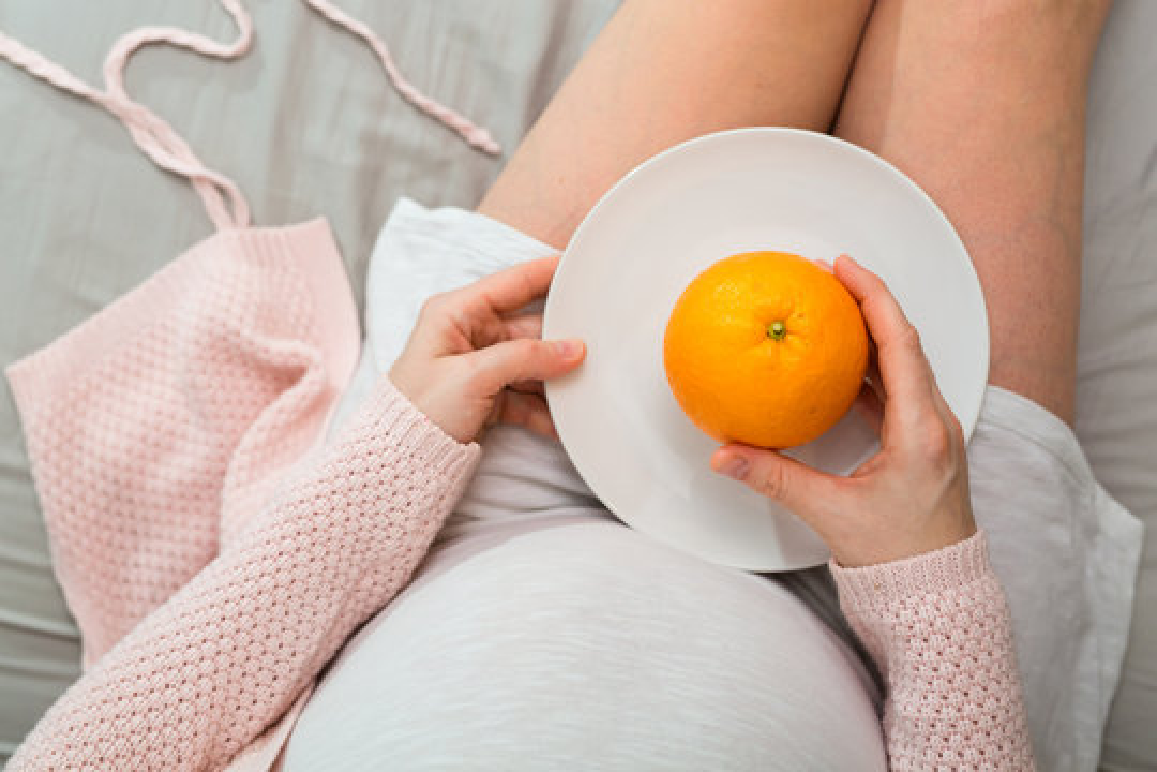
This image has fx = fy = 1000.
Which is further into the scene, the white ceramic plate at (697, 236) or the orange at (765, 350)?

The white ceramic plate.

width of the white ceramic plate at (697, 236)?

20.2 cm.

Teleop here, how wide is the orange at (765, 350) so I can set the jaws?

8.1 cm.

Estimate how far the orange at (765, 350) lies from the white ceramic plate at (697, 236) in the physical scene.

9.6 cm.

